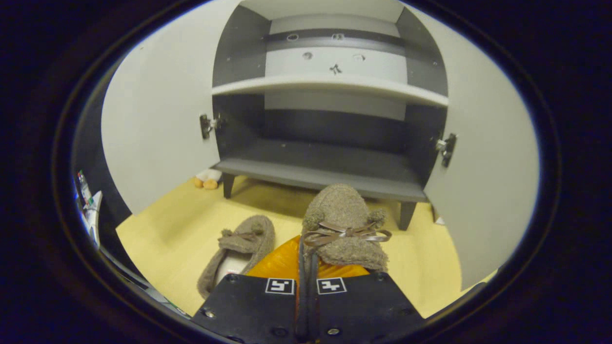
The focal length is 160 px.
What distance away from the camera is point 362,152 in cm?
43.0

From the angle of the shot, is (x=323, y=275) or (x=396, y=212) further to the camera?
(x=396, y=212)

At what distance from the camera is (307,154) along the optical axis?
15.88 inches

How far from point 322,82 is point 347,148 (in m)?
0.283

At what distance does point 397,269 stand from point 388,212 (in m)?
0.183

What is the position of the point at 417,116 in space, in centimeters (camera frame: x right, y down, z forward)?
(28.0, -15.9, 29.6)

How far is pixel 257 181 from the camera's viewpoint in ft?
1.631

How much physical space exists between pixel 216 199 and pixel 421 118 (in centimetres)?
59.4

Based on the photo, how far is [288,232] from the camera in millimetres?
303

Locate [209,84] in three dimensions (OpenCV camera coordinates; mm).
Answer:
(-213, -222, 244)

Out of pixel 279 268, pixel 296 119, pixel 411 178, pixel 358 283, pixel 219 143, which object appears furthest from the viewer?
pixel 296 119

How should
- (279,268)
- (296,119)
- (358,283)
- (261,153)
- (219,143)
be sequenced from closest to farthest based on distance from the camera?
(358,283)
(279,268)
(219,143)
(261,153)
(296,119)

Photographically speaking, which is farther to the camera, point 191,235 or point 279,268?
point 191,235

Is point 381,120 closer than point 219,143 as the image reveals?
No

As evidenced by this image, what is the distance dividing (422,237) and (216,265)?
429 mm

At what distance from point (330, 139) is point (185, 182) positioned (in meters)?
0.574

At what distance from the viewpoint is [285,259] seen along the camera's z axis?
3.82 inches

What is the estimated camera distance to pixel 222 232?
8.48 inches

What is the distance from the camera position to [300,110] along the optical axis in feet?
1.633

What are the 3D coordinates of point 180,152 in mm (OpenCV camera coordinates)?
(-244, -44, 229)

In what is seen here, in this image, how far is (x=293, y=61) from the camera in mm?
414

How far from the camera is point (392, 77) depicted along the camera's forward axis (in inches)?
14.05

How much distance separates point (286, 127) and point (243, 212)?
35.8 cm
